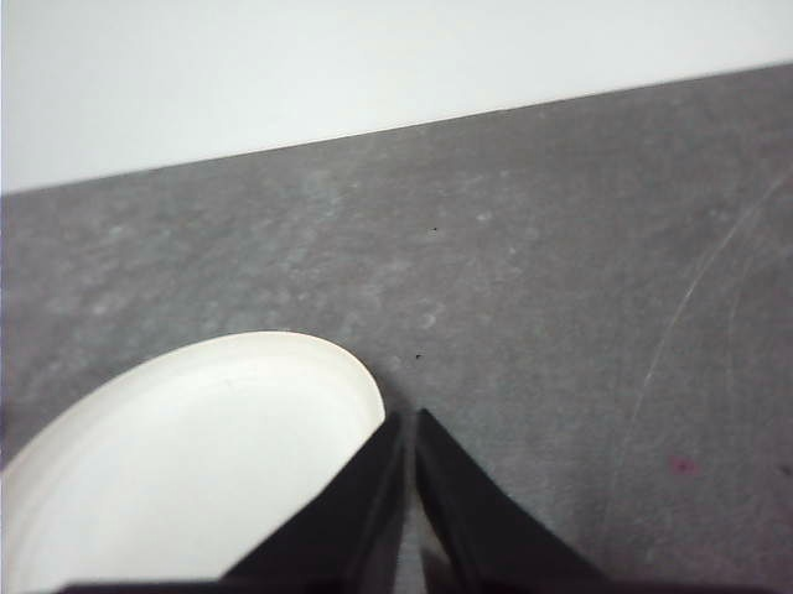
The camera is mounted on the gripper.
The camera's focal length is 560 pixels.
Does the end effector need a leftward or rightward shift to align with the plate at pixel x=200, y=464? Answer: left
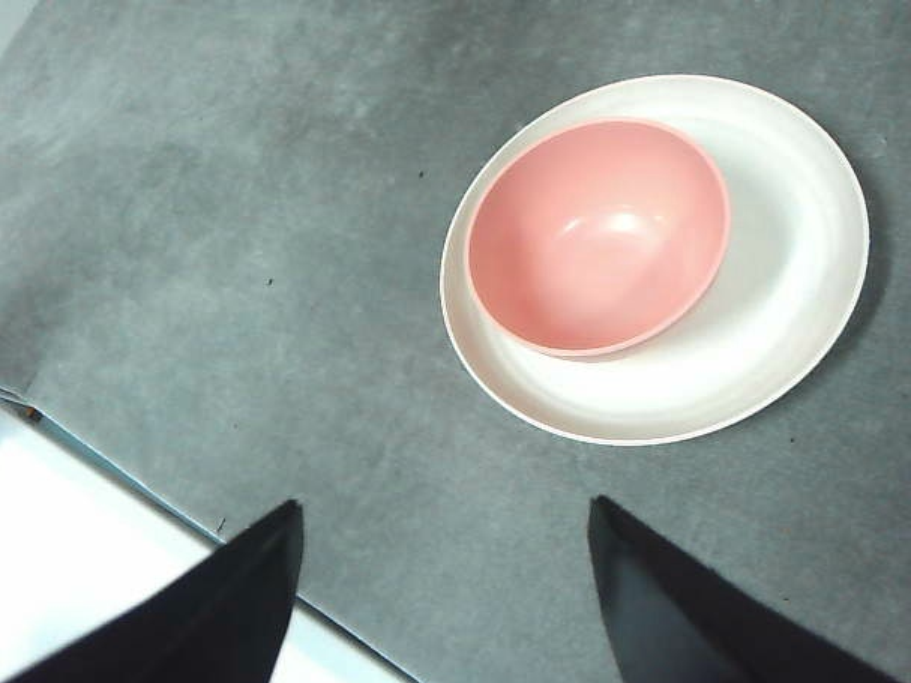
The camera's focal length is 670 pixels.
Does the end effector need a leftward or rightward shift to align with the red bowl at pixel x=599, y=239? Answer: right
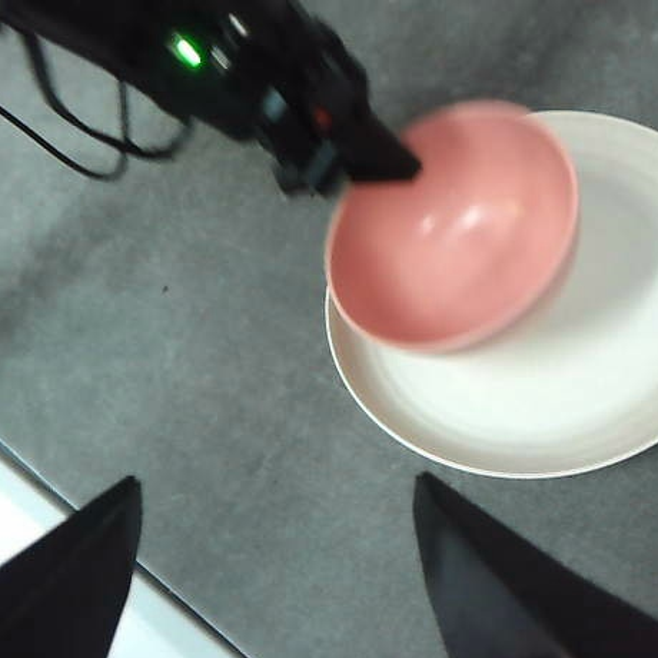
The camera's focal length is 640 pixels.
Does the end effector need a leftward or rightward shift to align with the plate at pixel x=607, y=374? Answer: right
